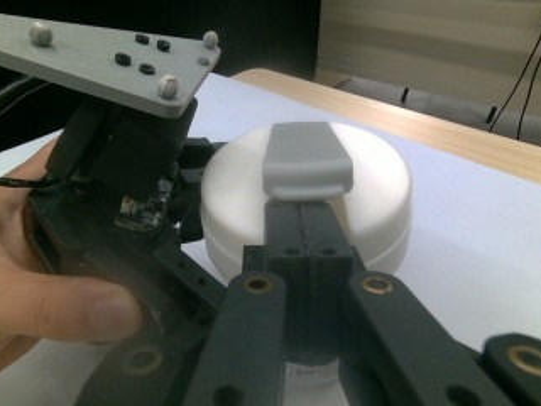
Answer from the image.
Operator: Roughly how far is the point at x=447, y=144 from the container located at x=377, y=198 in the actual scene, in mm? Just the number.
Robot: 342
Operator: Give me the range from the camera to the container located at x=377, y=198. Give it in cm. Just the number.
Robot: 10.4
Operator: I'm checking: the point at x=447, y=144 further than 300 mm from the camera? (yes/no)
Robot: Yes.
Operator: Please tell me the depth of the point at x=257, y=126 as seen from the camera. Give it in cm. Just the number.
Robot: 40.8
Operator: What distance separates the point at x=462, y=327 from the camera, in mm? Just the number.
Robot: 209
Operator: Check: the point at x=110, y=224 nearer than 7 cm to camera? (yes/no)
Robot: No.
